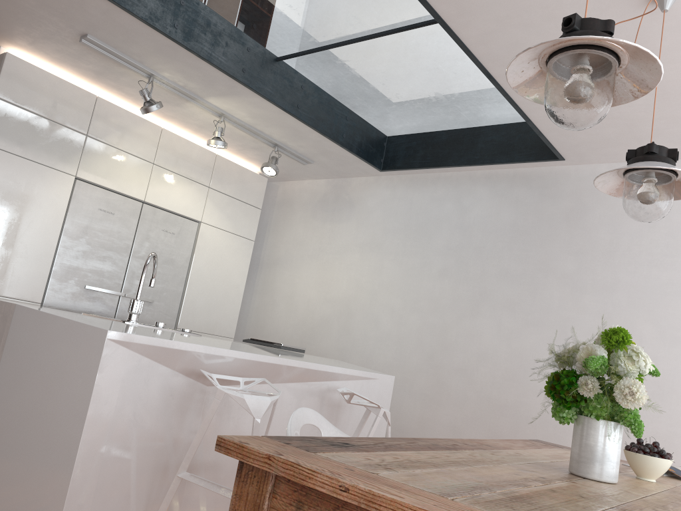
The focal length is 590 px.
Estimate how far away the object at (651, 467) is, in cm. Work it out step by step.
Edges: (623, 451), (673, 462)
Actual size ≈ 16.3 cm
Size in the image = sqrt((673 - 623)^2 + (462 - 451)^2) = 51 px
Depth = focal length * actual size / size in the image = 590 * 16.3 / 51 = 188.6 cm
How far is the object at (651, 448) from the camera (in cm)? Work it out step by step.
Edges: (625, 445), (672, 455)
Actual size ≈ 15.6 cm
Size in the image = sqrt((672 - 625)^2 + (455 - 445)^2) = 48 px
Depth = focal length * actual size / size in the image = 590 * 15.6 / 48 = 191.8 cm
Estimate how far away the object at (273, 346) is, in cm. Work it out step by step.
Edges: (243, 339), (305, 351)
Actual size ≈ 42.8 cm
Size in the image = sqrt((305 - 243)^2 + (351 - 339)^2) = 63 px
Depth = focal length * actual size / size in the image = 590 * 42.8 / 63 = 400.8 cm
